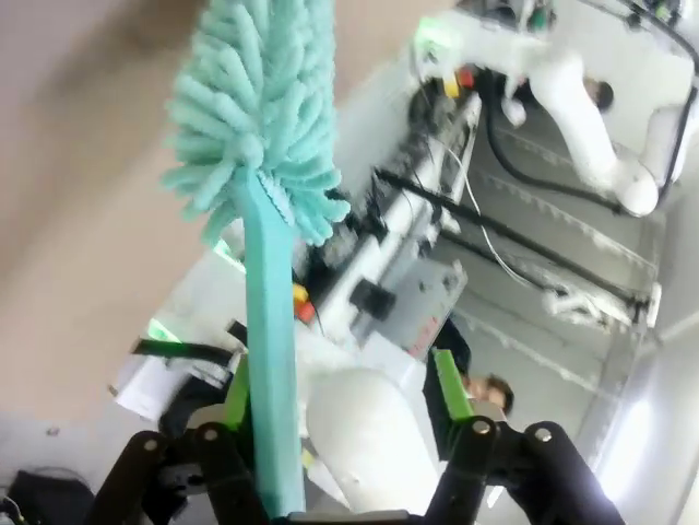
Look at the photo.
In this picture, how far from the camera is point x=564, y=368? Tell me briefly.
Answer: Estimated at 101.3 inches.
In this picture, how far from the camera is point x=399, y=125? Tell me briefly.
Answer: Estimated at 40.0 inches.
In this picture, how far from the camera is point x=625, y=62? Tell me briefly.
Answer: Estimated at 102.3 inches.
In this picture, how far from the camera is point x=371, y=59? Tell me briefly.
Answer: Estimated at 18.5 inches.
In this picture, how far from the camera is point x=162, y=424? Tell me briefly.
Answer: Estimated at 42.0 inches.
